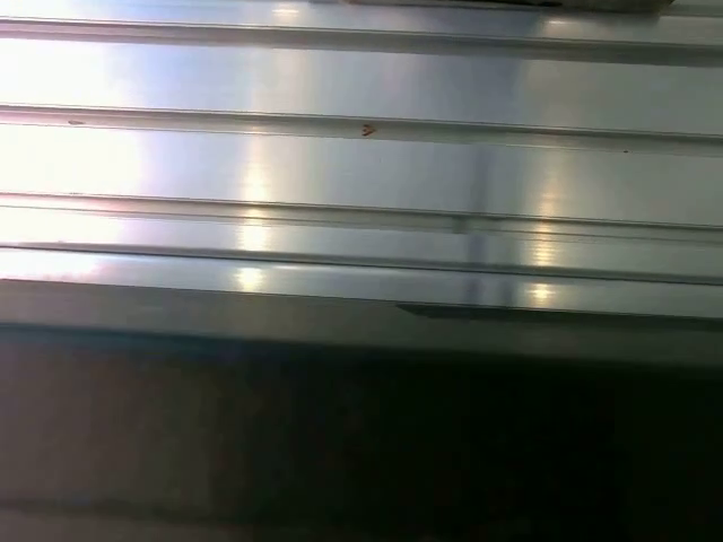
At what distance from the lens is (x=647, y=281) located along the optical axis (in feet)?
0.654

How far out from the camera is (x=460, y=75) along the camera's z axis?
19.9cm

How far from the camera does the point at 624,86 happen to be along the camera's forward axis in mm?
196

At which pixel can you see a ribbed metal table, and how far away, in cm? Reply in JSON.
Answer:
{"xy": [338, 157], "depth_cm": 20.1}

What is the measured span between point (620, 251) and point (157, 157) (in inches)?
8.39

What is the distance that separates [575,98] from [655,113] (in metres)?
0.036

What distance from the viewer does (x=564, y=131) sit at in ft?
0.647

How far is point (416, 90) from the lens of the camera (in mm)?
200

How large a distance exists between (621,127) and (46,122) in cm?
25.9

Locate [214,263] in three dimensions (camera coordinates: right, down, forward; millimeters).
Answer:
(-67, -6, 206)

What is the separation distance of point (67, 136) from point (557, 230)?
0.743 ft

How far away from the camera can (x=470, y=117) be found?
0.652 feet

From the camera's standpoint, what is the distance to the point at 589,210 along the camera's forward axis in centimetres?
19.8

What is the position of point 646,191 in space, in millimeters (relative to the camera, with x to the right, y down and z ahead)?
(128, -38, 197)

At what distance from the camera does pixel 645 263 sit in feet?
0.651
